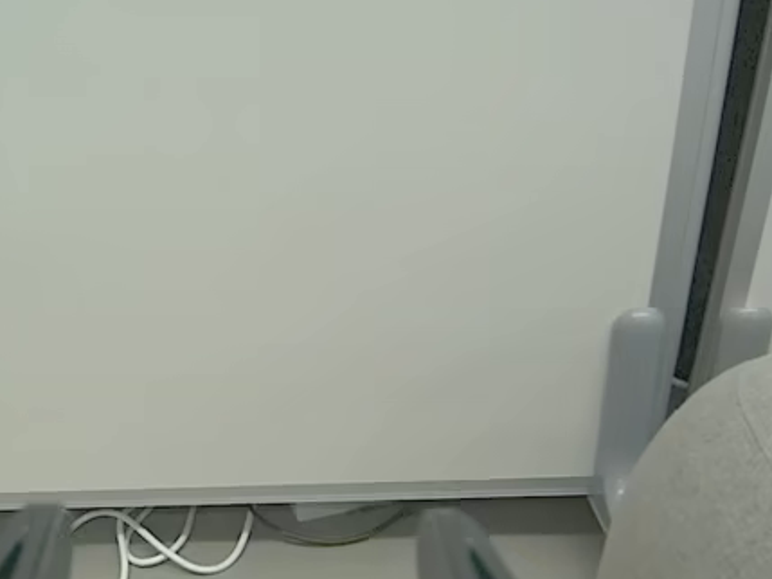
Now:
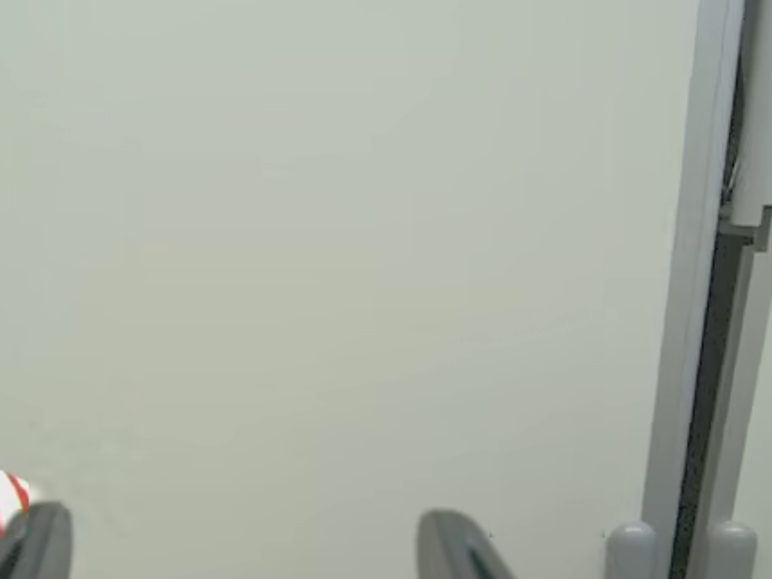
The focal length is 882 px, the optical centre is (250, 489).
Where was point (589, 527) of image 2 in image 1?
[593, 322]
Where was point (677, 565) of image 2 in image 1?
[685, 356]
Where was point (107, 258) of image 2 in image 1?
[45, 20]
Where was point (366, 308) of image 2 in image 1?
[344, 68]
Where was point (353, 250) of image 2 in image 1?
out of view
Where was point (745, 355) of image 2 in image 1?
out of view
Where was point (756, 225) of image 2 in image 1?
out of view
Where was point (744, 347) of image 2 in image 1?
out of view
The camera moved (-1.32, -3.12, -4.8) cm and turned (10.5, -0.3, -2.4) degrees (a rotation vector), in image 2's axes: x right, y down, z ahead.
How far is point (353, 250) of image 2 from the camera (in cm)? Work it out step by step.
In image 1: out of view, so can't triangulate
Depth by eye ≈ 68.9 cm
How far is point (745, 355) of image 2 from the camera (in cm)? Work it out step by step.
In image 1: out of view, so can't triangulate
Depth by eye ≈ 68.3 cm
